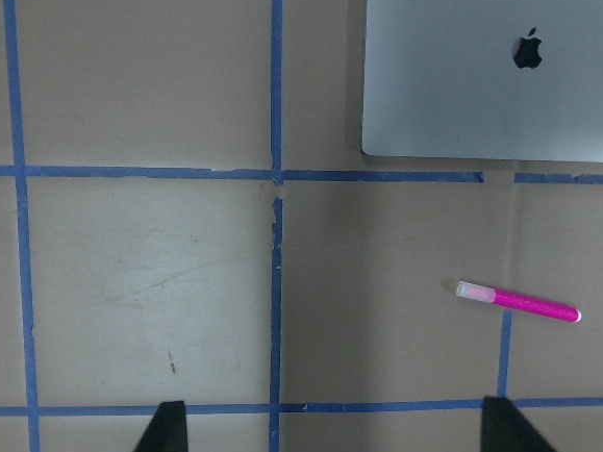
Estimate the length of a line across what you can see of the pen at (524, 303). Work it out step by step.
Actual size ≈ 13.7 cm
Edge pixels: (456, 288), (580, 316)
Apparent size = √((580 - 456)² + (316 - 288)²) = 127 px
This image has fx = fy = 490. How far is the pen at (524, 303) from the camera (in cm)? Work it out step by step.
Distance from the camera = focal length × actual size / apparent size = 490 × 13.7 / 127 = 52.9 cm
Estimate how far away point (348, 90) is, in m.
0.46
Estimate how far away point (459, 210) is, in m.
0.49
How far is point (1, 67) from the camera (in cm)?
43.7
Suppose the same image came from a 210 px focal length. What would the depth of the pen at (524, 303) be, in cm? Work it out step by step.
Distance from the camera = focal length × actual size / apparent size = 210 × 13.7 / 127 = 22.7 cm
